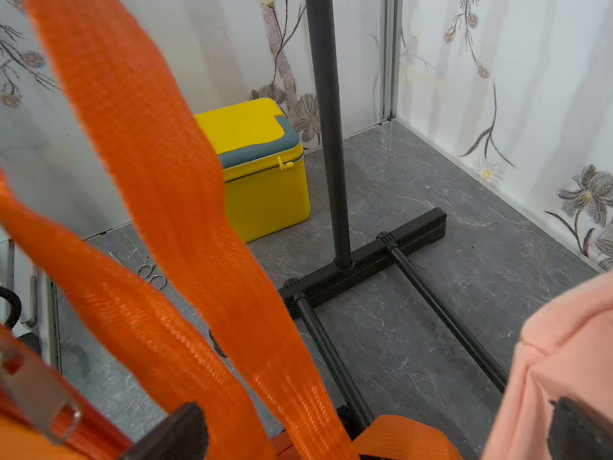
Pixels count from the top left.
> I'm trying to figure out how much farther back the surface at (416, 92) is than the surface at (500, 63). Any idea?
22.1 centimetres
> Which of these is closer to the viewer: the surface at (358, 142) or the surface at (427, 261)?
the surface at (427, 261)
> Can you tell how far the surface at (62, 348) is from the camera?
53.4 centimetres
> The surface at (274, 262) is how far from the camera?
58.2 centimetres
> The surface at (253, 9) is how far from the camera?
63.9 centimetres
> What is the distance between the surface at (358, 142) and the surface at (427, 261), measured point to point?
35.2 centimetres
> How distant is the surface at (416, 92) from the surface at (62, 348)?
76.8 centimetres
